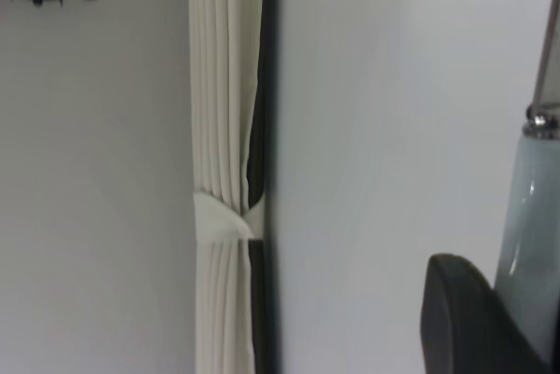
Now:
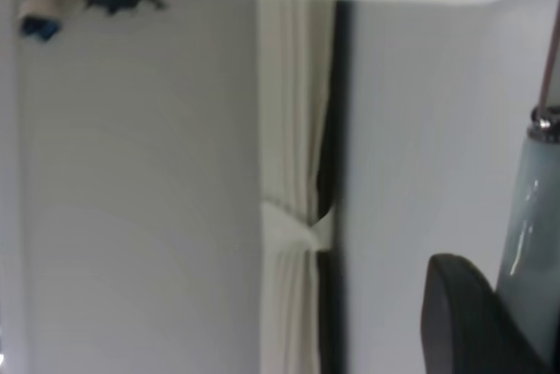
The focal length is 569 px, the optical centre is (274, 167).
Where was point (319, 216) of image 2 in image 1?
[249, 205]
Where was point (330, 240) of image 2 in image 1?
[262, 229]
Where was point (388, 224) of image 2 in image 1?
[316, 203]
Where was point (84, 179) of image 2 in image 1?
[7, 175]
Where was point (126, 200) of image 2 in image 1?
[52, 196]
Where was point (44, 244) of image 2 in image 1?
out of view
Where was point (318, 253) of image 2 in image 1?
[250, 242]
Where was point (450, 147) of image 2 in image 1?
[371, 118]
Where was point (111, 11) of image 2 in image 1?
[36, 2]
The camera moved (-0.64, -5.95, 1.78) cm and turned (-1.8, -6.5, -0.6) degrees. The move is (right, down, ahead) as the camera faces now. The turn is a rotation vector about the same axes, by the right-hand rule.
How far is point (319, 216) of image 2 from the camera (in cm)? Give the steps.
Match in image 1: (249, 205)
Lens distortion: small
With the camera's turn undone = (249, 205) rotated by (1.8, 6.5, 0.6) degrees = (313, 187)
Shift in y = 187 - 216 = -29 px
Pixels from centre = 187 - 167 = 20 px
Depth = (focal length · move down - pixels from centre · move ahead) / shift = (569 · (-5.95) - 20 · 1.78) / (-29) = (-3385.55 - 35.6) / (-29) = -3421.15 / (-29) = 118.0 cm
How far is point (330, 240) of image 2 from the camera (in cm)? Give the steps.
Match in image 1: (262, 229)
Lens distortion: small
With the camera's turn undone = (262, 229) rotated by (1.8, 6.5, 0.6) degrees = (326, 211)
Shift in y = 211 - 240 = -29 px
Pixels from centre = 211 - 167 = 44 px
Depth = (focal length · move down - pixels from centre · move ahead) / shift = (569 · (-5.95) - 44 · 1.78) / (-29) = (-3385.55 - 78.32) / (-29) = -3463.87 / (-29) = 119.4 cm
